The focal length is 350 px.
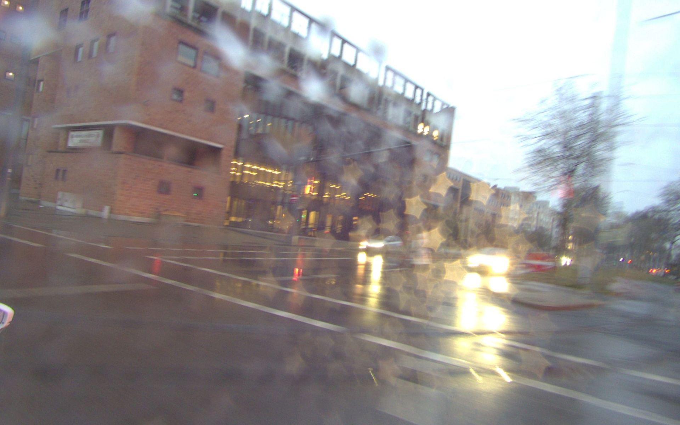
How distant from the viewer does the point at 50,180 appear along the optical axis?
2930 cm

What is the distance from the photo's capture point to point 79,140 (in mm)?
27504

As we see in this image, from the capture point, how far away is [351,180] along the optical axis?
33.6 meters

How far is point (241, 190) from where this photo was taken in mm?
29468

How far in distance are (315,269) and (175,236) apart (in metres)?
10.7

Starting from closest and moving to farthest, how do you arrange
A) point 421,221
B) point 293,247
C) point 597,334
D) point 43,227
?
point 597,334, point 43,227, point 293,247, point 421,221

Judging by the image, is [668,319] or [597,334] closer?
[597,334]

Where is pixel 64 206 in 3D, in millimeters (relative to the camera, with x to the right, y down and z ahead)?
(-21020, -1140, 26527)

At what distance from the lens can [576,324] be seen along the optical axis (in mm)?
9421

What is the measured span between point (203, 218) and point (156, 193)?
3785mm

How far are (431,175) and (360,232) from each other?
17831 mm

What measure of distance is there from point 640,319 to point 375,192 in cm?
2706

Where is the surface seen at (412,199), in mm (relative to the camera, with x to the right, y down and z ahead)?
(9177, -2740, 45120)

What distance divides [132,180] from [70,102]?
436 inches

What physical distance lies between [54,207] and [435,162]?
4413 centimetres

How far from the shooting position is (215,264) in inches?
1116

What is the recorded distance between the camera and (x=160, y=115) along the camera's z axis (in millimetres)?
24888

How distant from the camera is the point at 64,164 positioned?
1109 inches

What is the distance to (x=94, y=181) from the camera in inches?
998

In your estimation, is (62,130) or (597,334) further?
(62,130)

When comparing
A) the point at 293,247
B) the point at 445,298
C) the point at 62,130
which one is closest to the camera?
the point at 445,298

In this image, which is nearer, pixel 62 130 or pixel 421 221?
pixel 62 130

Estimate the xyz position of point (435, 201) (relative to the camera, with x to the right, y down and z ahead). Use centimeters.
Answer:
(1299, -274, 4851)
